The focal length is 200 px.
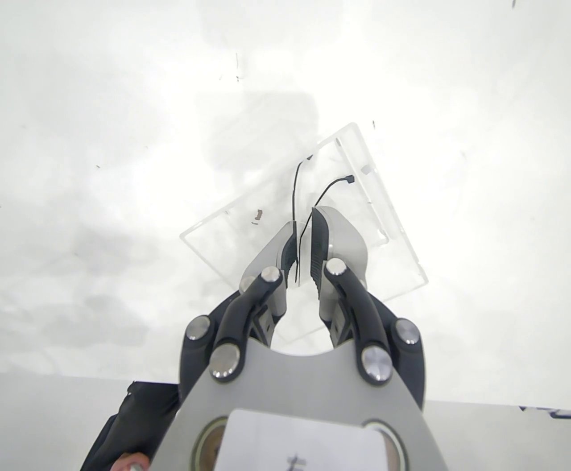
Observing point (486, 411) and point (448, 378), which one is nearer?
point (448, 378)

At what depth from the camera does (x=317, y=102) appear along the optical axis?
0.357 feet

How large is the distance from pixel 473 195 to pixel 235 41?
0.166 metres

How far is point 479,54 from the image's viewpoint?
0.331 feet

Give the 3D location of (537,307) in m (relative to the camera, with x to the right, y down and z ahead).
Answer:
(0.207, 0.077, 0.175)

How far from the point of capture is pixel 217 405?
0.050 meters

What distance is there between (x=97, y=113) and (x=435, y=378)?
0.364 metres

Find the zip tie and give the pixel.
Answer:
(294,197)

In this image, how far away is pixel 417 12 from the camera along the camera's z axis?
0.094m

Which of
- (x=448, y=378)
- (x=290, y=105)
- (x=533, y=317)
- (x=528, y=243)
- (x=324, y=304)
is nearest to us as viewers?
(x=324, y=304)

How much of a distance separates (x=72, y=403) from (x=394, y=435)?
7.401ft

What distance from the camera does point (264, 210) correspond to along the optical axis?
0.135 metres

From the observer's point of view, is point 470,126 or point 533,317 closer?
point 470,126

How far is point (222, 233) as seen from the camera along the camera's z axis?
5.58 inches

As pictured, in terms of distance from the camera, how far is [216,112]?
0.362ft

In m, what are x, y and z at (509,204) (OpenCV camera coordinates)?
(0.140, -0.011, 0.134)

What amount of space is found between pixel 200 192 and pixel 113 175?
52 mm

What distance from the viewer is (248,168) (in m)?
0.123
